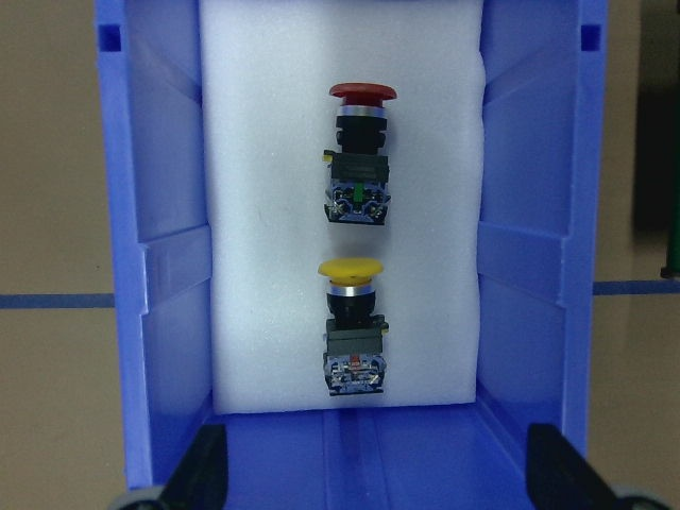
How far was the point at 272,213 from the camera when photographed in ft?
1.00

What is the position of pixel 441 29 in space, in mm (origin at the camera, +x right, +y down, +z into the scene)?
(59, -137, 296)

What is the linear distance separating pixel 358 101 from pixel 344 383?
161 millimetres

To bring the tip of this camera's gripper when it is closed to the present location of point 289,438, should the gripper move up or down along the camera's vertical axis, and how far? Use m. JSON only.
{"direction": "down", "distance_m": 0.050}

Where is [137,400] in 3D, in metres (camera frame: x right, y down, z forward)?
(-0.086, 0.060, 0.206)

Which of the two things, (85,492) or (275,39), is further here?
(85,492)

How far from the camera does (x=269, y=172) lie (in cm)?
30.2

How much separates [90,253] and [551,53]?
0.980ft

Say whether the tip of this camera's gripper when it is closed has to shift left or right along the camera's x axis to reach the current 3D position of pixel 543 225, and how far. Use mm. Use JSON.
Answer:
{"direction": "right", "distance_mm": 81}

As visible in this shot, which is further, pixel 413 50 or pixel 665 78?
pixel 665 78

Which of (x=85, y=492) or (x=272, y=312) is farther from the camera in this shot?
(x=85, y=492)

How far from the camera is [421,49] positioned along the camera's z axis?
0.30 m

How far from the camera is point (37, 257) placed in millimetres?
330

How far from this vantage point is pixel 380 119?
0.27 m

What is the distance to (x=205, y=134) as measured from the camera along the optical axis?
0.974ft

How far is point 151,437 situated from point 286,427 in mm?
108

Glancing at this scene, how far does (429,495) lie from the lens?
0.24 m

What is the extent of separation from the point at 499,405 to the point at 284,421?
0.13 metres

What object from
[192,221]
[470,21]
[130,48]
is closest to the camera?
[130,48]

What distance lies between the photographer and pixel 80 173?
12.78 inches

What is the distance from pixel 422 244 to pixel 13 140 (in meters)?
0.27

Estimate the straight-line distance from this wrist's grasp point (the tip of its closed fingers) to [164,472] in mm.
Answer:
121

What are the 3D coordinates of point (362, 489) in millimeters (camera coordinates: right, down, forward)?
(10, 116, 245)

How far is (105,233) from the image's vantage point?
33.0 centimetres

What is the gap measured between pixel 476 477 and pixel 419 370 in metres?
0.08

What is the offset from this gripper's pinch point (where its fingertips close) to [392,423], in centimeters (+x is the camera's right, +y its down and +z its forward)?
(1.9, 4.6, 14.6)

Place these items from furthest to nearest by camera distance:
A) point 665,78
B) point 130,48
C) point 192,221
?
1. point 665,78
2. point 192,221
3. point 130,48
